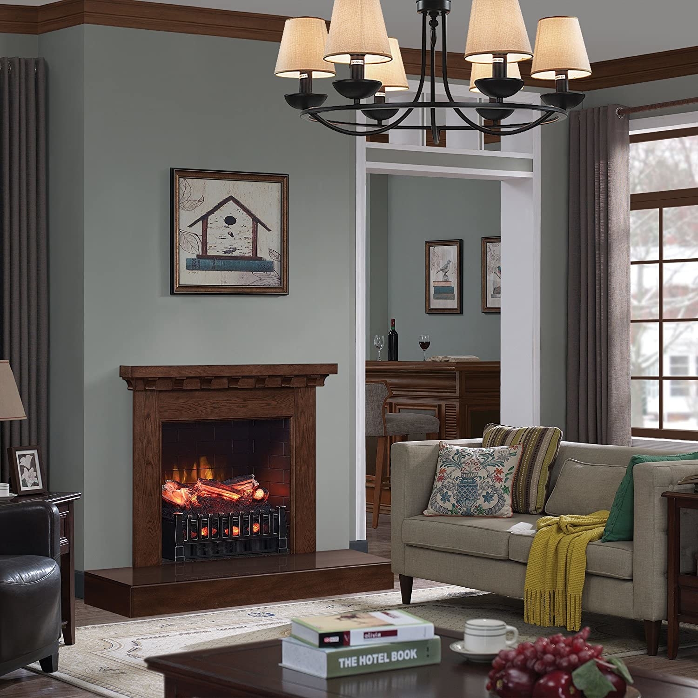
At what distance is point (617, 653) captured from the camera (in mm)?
4660

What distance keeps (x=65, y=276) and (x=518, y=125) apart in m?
2.96

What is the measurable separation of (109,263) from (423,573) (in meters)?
2.14

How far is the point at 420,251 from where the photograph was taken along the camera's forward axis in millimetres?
10062

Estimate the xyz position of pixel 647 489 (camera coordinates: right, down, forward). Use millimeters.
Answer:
(1179, 554, 4664)

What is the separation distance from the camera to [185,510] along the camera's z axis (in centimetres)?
595

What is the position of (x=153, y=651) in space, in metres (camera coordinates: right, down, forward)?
(-0.77, 1.20, 4.68)

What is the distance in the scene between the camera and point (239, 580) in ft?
18.4

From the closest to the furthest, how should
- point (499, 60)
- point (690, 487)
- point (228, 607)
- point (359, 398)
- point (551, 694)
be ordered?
point (551, 694)
point (499, 60)
point (690, 487)
point (228, 607)
point (359, 398)

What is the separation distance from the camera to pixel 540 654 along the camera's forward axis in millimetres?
2635

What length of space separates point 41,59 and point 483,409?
151 inches

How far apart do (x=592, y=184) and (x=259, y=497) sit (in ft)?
9.46

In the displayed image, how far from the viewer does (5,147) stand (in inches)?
228

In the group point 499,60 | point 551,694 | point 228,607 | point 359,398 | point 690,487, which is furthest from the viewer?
point 359,398

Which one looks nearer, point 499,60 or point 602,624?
point 499,60

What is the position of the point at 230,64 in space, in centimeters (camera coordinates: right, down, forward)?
(-62, -148, 613)

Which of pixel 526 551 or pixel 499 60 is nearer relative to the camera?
pixel 499 60

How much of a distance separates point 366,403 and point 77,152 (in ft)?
8.95

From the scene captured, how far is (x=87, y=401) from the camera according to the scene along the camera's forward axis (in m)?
5.74

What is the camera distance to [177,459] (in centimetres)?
617

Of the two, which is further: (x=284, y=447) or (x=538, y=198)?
(x=538, y=198)

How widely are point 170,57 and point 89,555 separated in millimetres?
2518

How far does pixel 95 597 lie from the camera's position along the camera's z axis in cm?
562
